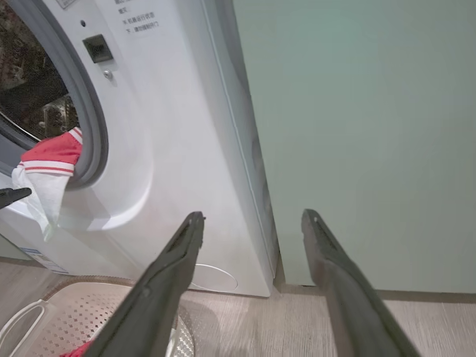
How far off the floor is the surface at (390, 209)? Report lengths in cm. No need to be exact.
29
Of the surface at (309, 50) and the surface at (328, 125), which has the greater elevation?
surface at (309, 50)
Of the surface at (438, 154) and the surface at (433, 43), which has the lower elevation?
surface at (438, 154)
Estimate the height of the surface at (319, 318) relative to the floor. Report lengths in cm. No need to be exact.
0
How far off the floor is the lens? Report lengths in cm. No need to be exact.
51
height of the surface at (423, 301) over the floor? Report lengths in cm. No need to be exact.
0
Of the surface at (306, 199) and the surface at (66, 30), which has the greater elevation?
surface at (66, 30)
